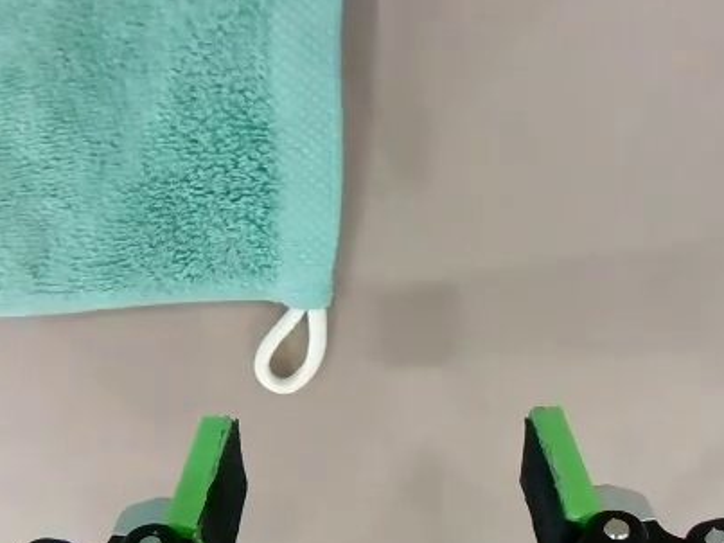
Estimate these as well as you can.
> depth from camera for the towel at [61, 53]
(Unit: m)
About 0.166 m
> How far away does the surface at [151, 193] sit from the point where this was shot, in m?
About 0.179 m
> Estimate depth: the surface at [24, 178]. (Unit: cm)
About 18.0 cm
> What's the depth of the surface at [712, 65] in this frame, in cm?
About 16.8 cm
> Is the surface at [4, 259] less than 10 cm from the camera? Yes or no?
No
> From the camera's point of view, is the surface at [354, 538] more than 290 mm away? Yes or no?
No
